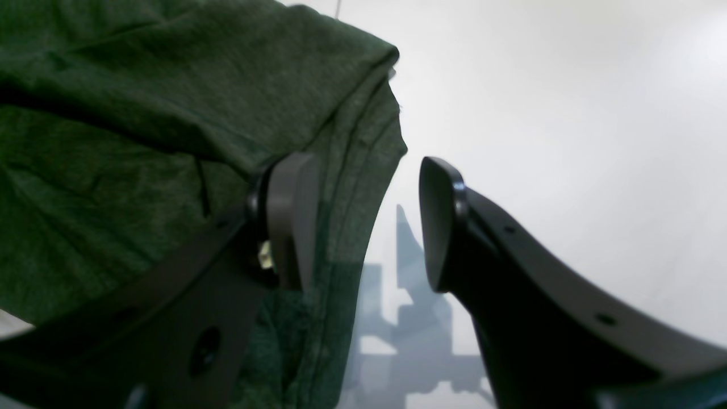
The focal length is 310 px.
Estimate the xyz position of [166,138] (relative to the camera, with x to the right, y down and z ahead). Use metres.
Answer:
(-0.096, -0.032, 0.151)

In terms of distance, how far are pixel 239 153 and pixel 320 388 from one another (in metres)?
0.120

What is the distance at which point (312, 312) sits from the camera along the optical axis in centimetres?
15.1

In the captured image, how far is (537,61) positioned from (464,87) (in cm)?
4.5

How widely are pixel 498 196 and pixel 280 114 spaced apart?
5.21 inches

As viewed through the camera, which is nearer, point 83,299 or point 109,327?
point 109,327

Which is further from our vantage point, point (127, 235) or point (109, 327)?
point (127, 235)

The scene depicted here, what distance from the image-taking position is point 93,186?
0.152m

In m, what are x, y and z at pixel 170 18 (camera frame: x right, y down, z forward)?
(-0.103, -0.100, 0.165)

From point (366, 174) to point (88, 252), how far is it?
13.9 centimetres

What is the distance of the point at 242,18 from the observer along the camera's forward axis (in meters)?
0.165

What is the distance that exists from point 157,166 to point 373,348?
0.152 meters

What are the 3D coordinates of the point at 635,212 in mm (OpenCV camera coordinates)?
(163, 4, 186)

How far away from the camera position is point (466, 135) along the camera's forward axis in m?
0.179

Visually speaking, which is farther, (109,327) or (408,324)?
(408,324)

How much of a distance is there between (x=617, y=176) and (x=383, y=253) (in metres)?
0.147

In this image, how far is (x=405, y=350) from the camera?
184mm

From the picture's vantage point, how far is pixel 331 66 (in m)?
0.171

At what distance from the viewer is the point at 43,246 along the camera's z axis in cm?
14.5

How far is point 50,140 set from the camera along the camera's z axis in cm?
15.1

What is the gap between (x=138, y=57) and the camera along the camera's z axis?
0.163 metres
